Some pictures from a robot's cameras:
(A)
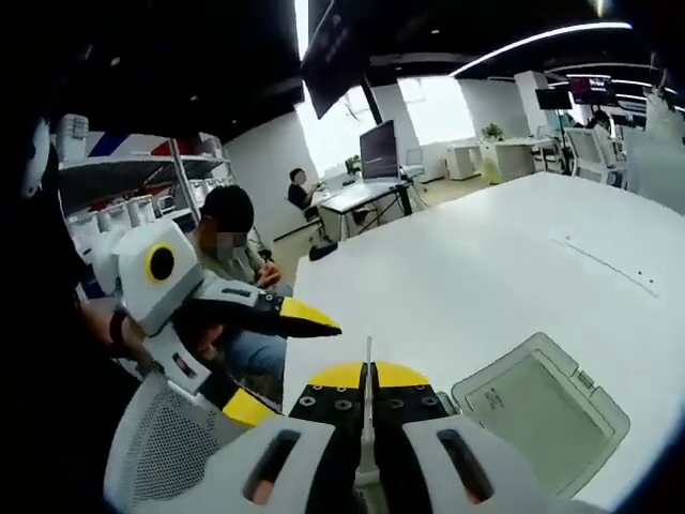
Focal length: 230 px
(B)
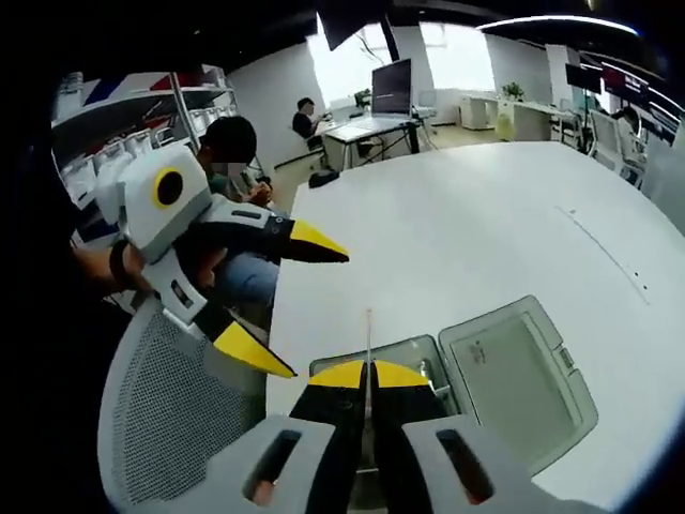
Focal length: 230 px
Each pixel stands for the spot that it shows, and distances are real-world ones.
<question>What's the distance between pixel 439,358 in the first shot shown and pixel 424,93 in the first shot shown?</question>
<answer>542.6 centimeters.</answer>
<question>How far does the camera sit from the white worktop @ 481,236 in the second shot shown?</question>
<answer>33.1 centimeters.</answer>
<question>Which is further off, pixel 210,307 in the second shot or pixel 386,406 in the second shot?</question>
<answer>Pixel 210,307 in the second shot.</answer>
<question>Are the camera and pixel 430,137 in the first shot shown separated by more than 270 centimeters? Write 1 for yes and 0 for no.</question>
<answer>1</answer>
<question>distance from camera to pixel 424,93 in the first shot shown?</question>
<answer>385.5 centimeters.</answer>
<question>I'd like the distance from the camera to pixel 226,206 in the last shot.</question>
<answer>16.4 centimeters.</answer>
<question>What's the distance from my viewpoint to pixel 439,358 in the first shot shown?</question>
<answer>25.1 centimeters.</answer>
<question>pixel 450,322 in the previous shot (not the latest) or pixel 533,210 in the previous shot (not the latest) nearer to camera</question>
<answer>Pixel 450,322 in the previous shot (not the latest).</answer>
